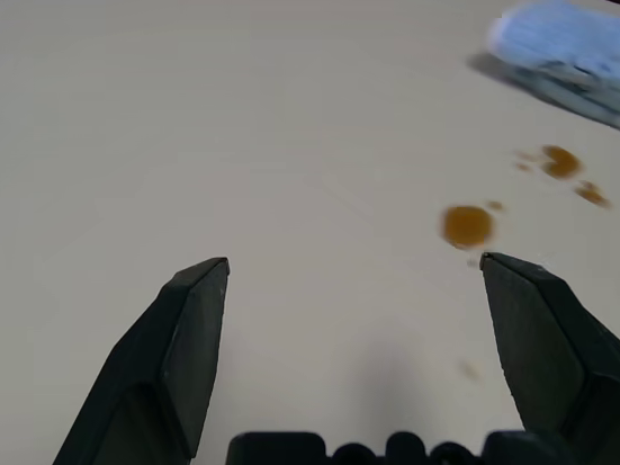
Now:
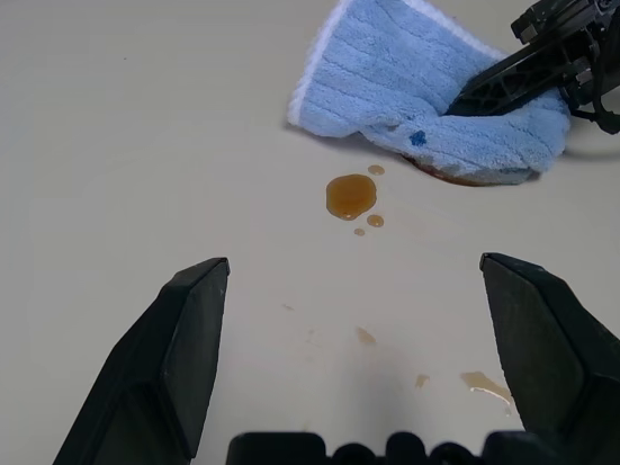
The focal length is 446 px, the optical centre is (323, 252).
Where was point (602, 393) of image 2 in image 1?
on the gripper
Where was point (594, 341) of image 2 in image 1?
on the gripper
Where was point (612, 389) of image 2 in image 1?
on the gripper
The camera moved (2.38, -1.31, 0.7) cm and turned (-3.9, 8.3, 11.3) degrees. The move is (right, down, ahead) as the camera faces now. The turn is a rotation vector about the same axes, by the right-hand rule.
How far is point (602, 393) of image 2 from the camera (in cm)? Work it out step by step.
Same point in image 1: it moves with the camera, so can't triangulate
Depth by eye ≈ 7.3 cm
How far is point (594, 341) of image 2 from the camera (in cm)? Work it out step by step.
Same point in image 1: it moves with the camera, so can't triangulate
Depth by eye ≈ 7.9 cm
